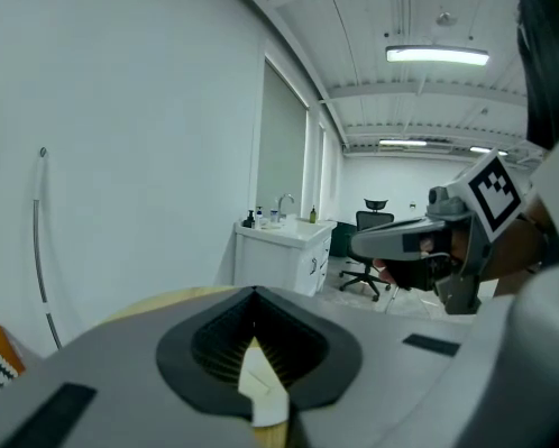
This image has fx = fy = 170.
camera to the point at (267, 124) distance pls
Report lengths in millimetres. That's 1460 millimetres.
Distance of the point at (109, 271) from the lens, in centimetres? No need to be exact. It's 47 centimetres away.
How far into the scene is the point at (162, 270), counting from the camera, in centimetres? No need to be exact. The depth is 68 centimetres.
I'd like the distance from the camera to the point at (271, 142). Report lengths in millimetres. Roughly 1561 millimetres.
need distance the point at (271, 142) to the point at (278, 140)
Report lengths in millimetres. Close to 169 millimetres.
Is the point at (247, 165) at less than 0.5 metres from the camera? no
